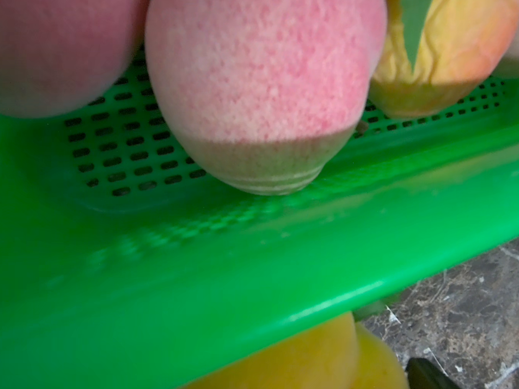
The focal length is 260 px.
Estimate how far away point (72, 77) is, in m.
0.081
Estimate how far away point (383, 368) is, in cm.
7.7
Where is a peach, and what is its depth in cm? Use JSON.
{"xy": [262, 66], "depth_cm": 6.2}
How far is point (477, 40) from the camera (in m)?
0.100
